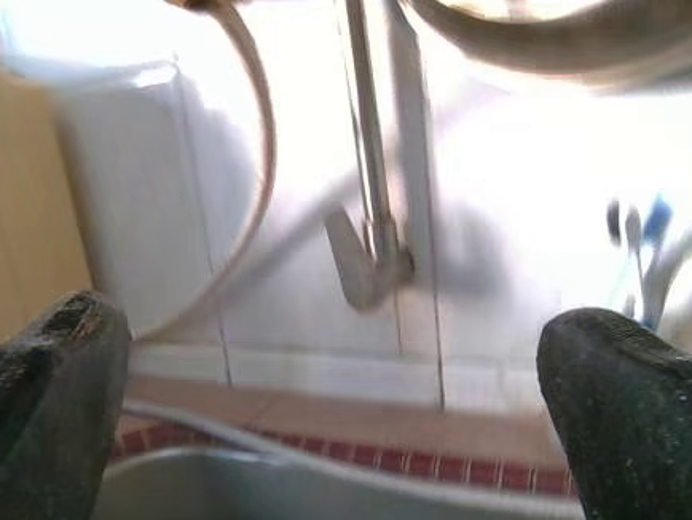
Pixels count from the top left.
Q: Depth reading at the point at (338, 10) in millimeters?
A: 406
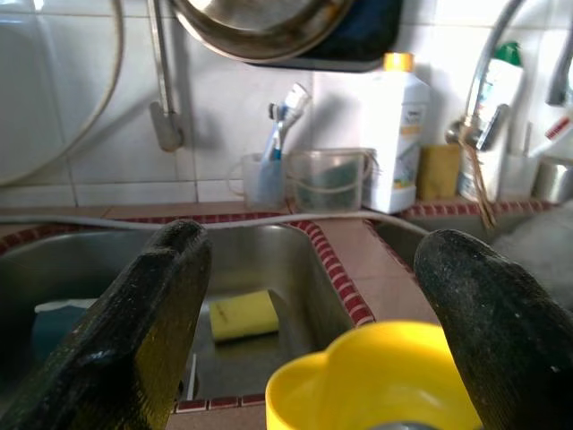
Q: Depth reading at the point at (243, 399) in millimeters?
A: 229
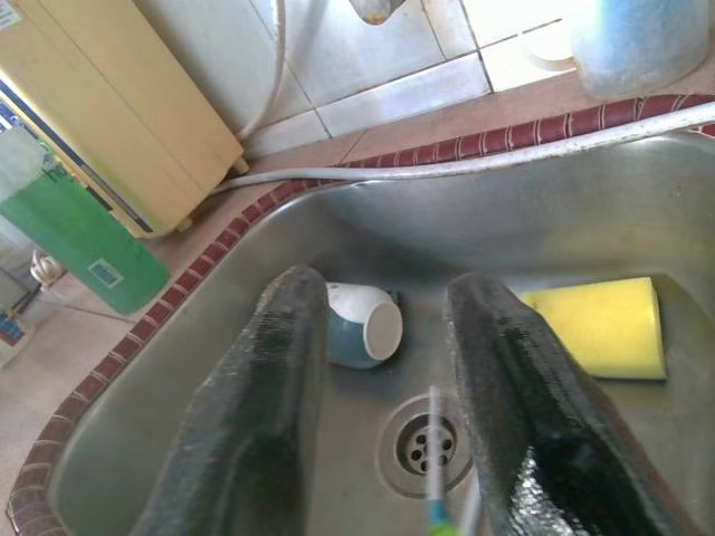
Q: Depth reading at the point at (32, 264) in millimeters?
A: 630
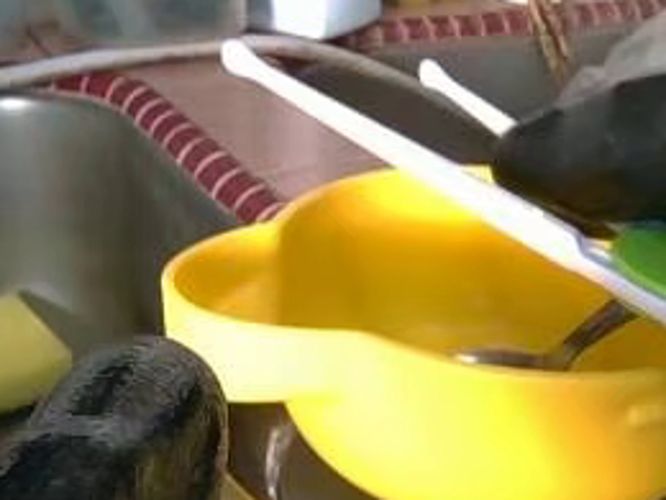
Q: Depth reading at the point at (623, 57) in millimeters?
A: 681
